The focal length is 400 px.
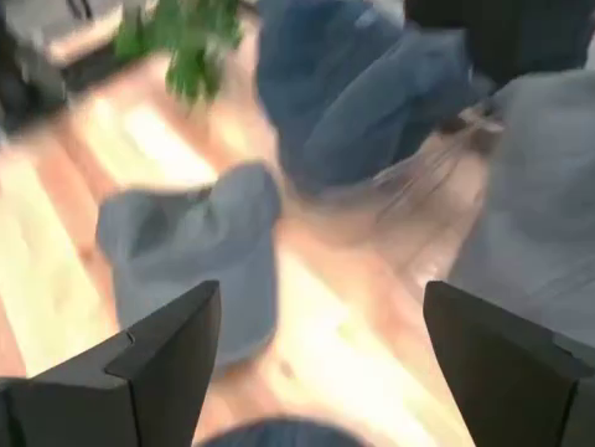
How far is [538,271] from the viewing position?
0.767ft

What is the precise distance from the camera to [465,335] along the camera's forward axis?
3.40 inches

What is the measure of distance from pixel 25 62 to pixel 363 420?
63.2cm

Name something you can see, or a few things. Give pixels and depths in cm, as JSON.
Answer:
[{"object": "grey-blue cap", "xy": [191, 253], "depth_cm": 34.4}]

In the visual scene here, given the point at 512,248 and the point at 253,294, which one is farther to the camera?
the point at 253,294

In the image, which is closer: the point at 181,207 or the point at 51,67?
the point at 181,207

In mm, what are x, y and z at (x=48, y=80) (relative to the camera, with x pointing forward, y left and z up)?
(585, 368, 212)

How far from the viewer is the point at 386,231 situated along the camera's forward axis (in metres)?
0.408

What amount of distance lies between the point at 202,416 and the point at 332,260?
181mm

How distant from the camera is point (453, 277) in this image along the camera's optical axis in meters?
0.316

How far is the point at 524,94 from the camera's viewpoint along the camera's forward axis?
238 mm

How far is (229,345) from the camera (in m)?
0.327

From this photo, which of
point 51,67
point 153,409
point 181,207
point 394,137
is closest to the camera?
point 153,409

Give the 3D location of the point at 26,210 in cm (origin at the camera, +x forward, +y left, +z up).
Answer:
(49.4, 34.0, 1.6)

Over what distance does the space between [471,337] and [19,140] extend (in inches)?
26.56

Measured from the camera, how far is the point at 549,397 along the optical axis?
64 mm

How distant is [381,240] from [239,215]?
142 mm

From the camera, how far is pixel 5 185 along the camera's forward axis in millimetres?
526
